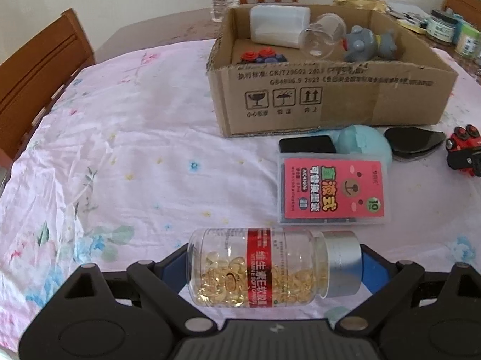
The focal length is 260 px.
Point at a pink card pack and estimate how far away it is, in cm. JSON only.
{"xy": [319, 188], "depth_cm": 19.3}
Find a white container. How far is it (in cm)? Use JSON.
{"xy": [274, 24], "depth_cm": 33.1}
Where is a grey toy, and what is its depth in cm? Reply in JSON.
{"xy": [363, 45], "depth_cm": 29.6}
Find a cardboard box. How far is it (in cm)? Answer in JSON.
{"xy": [300, 94], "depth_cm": 22.1}
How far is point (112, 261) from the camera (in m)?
0.17
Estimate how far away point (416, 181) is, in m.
0.22
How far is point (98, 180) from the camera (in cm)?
21.8
